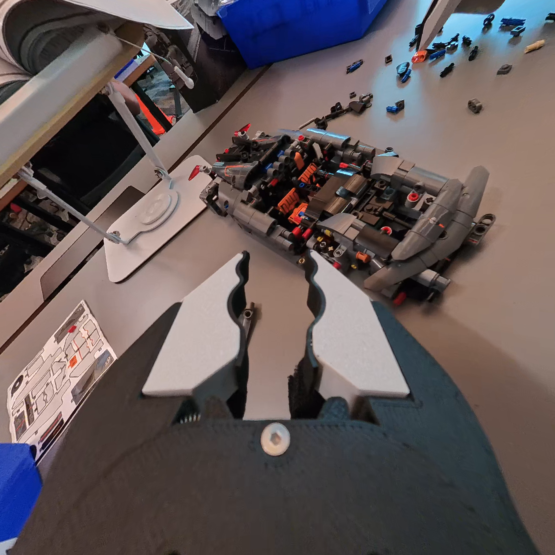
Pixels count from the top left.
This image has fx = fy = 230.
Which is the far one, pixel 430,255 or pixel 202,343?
pixel 430,255
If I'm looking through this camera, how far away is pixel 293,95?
approximately 38.2 cm
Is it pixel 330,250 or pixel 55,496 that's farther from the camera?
pixel 330,250
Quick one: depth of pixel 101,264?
approximately 38.4 cm
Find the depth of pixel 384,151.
approximately 23.4 cm
